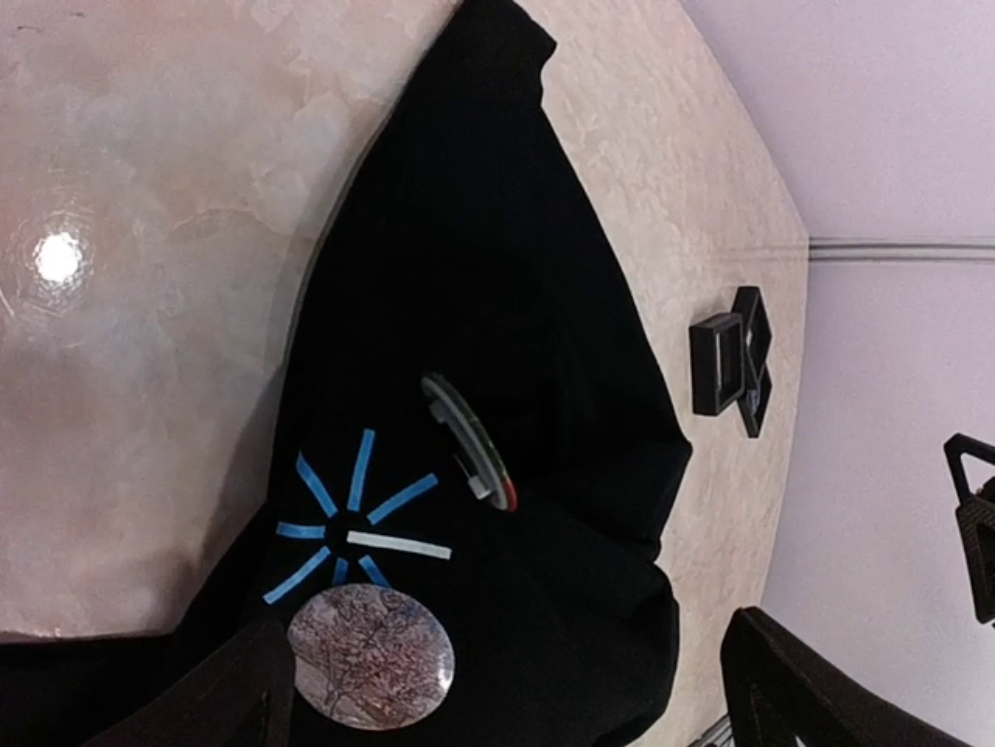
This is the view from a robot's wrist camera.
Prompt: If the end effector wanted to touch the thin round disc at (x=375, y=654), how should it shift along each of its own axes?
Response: 31 mm to the left / 30 mm down / 19 mm forward

